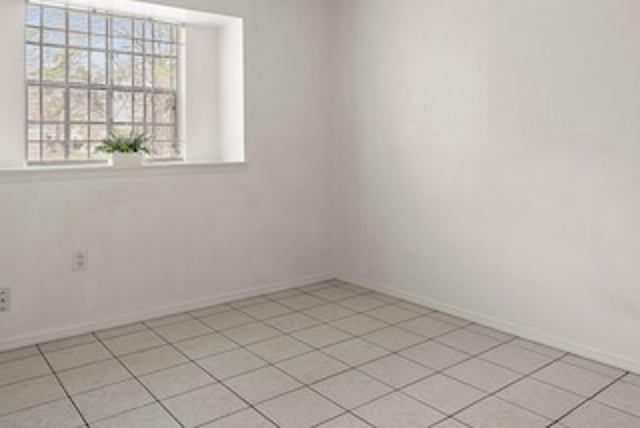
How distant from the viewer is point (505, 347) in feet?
11.0

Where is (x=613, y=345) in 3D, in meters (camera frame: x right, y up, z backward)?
(1.60, -0.69, -3.10)

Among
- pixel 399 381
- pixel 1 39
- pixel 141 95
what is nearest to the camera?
pixel 399 381

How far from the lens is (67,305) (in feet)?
11.4

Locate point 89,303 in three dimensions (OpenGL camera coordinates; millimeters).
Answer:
(-1484, -547, -3567)

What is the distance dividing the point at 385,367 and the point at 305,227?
5.89 feet

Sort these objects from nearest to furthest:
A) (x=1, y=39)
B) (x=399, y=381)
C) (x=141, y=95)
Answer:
1. (x=399, y=381)
2. (x=1, y=39)
3. (x=141, y=95)

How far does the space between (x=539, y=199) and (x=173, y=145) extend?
2.77m

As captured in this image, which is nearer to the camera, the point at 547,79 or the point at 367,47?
the point at 547,79

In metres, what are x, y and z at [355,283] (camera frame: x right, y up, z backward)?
(0.29, -0.55, -4.70)

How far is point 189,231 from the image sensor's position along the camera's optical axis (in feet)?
13.1

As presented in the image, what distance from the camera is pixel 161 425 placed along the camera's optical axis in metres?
2.49

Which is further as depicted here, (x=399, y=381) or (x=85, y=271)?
(x=85, y=271)

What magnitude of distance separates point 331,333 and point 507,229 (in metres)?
1.31

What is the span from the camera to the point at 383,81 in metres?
4.23

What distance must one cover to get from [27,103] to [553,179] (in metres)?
3.46

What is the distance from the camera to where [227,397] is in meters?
2.74

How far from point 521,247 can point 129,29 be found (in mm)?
3231

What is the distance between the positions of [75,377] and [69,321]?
2.12ft

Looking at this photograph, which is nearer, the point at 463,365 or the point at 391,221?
the point at 463,365

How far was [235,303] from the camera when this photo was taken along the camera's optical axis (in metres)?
4.20

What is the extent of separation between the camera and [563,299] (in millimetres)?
3281

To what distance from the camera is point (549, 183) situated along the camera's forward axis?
10.7ft
